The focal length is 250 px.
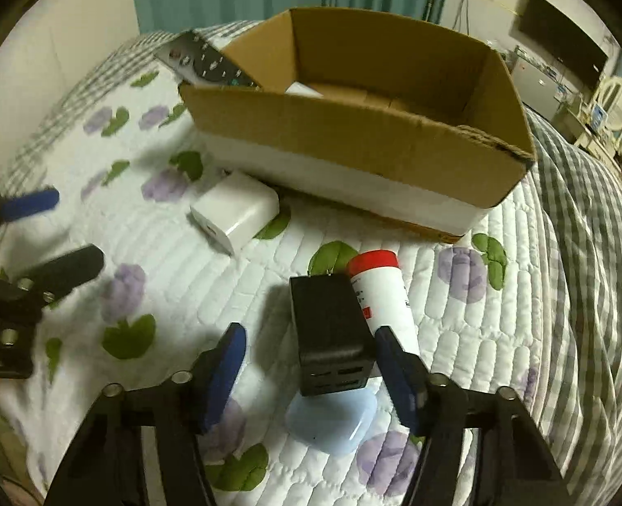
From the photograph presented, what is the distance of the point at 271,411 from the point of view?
5.15 inches

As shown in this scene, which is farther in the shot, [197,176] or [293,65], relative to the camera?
[293,65]

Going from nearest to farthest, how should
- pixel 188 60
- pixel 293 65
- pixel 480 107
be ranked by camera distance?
pixel 188 60
pixel 480 107
pixel 293 65

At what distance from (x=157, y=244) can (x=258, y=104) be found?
4.82 inches

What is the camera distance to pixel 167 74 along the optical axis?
257 millimetres

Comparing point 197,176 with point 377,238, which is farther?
point 197,176

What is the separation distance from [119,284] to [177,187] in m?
0.100

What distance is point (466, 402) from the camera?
0.194 ft

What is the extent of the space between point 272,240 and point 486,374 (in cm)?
17.8

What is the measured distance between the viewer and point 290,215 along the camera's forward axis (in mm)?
196

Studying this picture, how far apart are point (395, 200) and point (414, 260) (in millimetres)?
51

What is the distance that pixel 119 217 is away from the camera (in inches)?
6.59

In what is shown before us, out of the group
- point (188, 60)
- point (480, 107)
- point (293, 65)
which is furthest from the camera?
point (293, 65)

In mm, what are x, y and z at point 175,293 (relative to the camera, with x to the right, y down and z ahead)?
(-91, 27, 152)

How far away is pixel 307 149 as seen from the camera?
139 mm

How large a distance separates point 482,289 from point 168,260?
22.9 cm

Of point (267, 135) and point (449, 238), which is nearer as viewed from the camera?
point (267, 135)

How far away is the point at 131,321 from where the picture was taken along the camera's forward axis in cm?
13.4

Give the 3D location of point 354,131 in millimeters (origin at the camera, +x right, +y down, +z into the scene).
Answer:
(22, -61, 115)

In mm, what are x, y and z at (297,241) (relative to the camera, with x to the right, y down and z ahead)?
(-10, -9, 186)

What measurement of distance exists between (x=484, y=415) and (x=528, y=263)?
161 millimetres

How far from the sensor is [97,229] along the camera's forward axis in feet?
0.528

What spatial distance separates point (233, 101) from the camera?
0.121m
